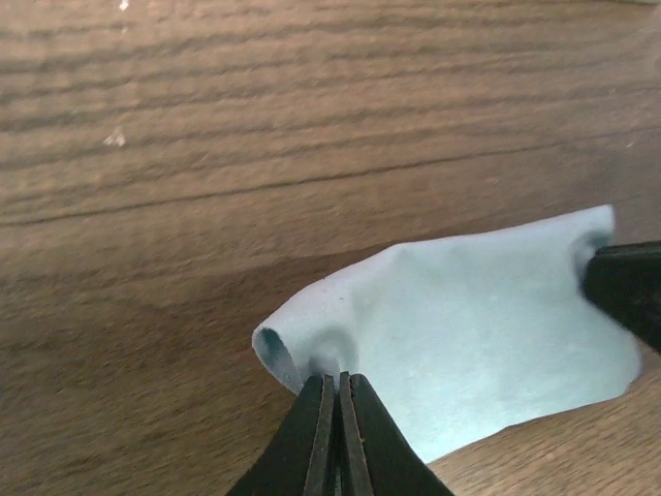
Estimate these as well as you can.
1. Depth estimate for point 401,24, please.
6.4 in
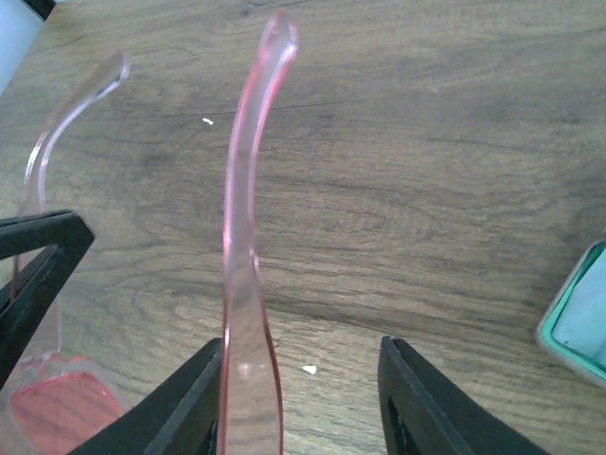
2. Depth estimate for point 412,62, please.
11.8 in
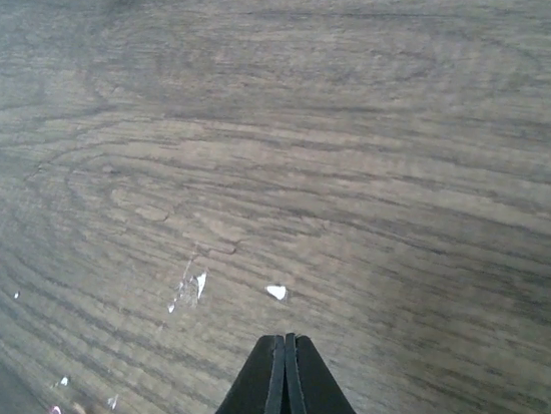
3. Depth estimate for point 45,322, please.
8.0 in
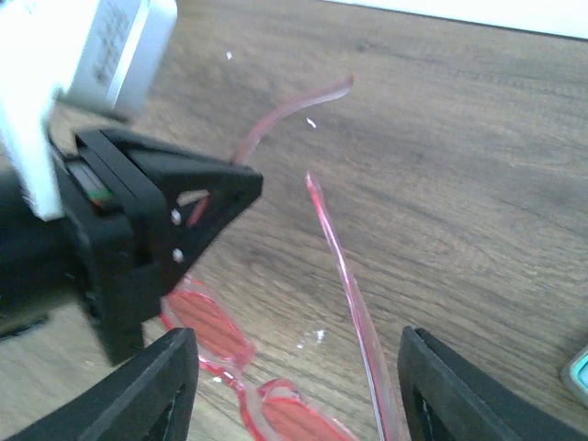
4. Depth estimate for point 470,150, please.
13.9 in
